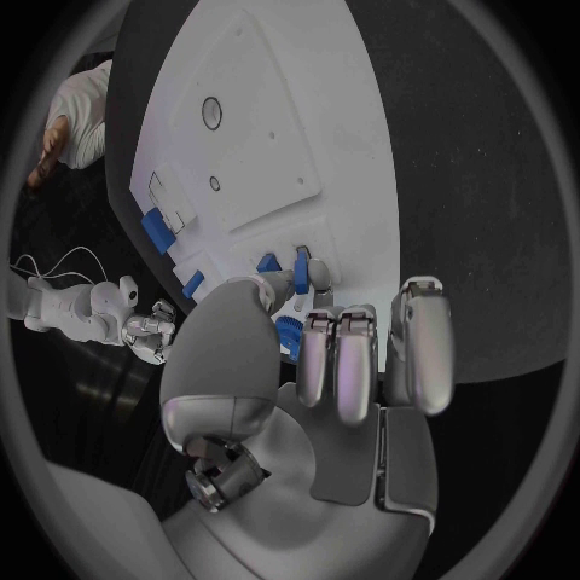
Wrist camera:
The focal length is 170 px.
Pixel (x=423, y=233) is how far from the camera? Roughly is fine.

Approx. 9 cm

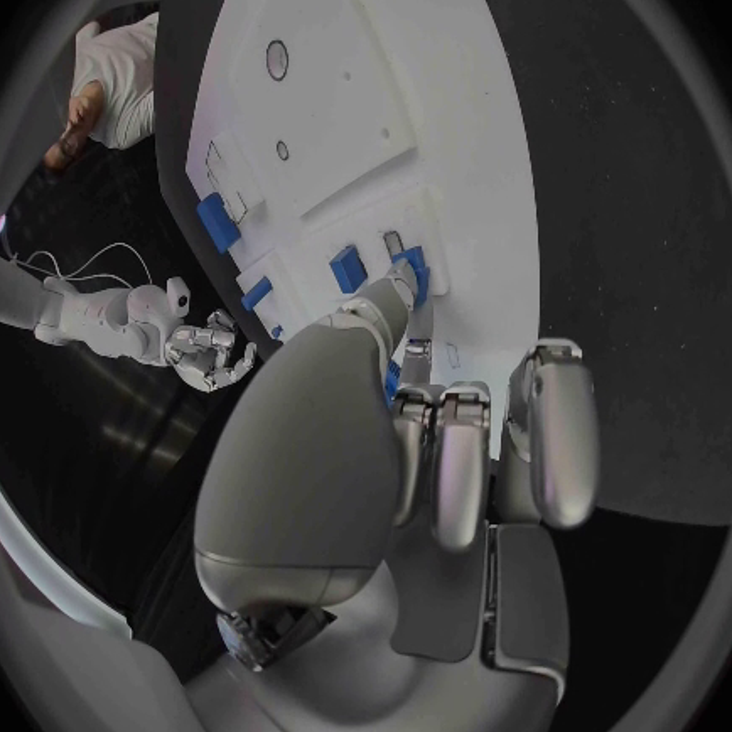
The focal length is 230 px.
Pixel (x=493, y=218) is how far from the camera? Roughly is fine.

Approx. 9 cm

